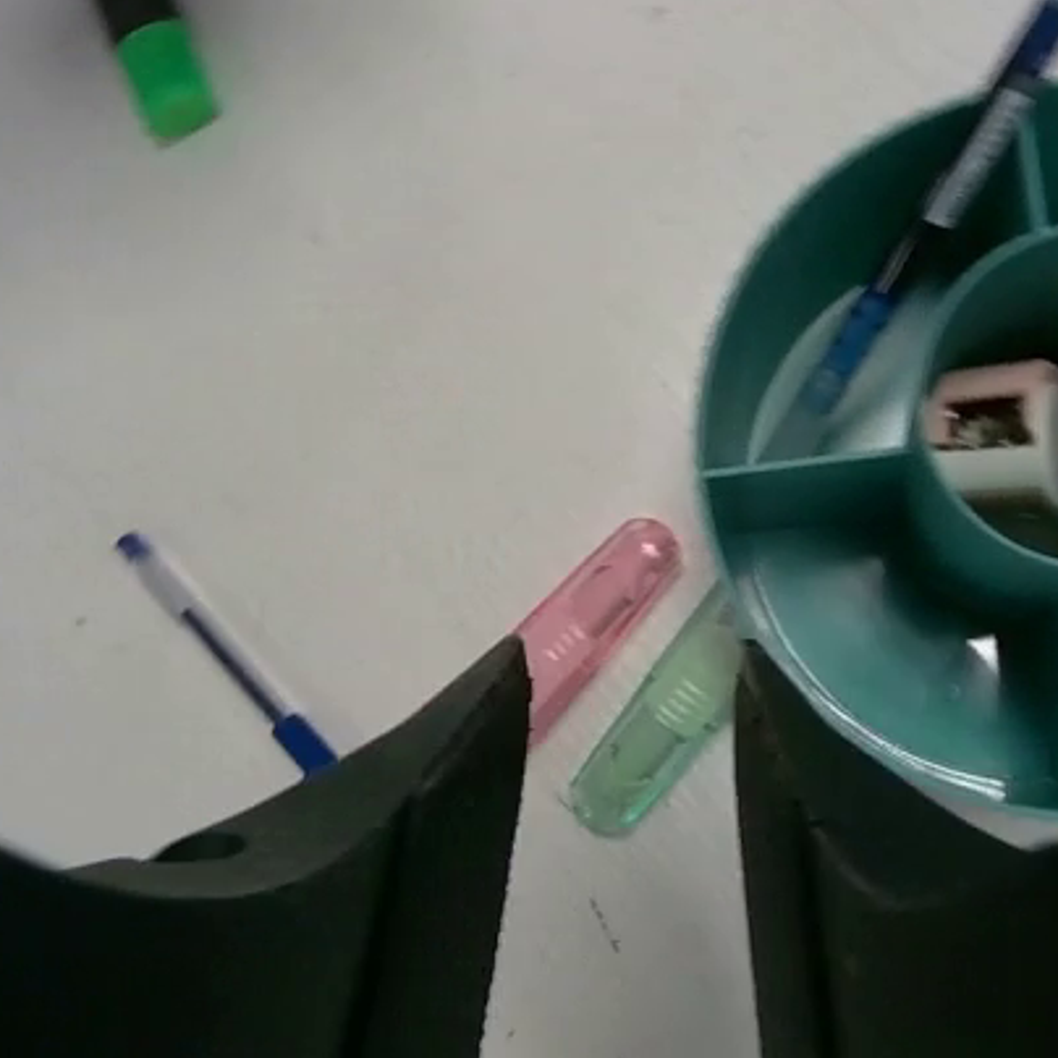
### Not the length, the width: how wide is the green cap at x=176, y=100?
approximately 2.4cm

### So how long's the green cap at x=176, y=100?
approximately 3.7cm

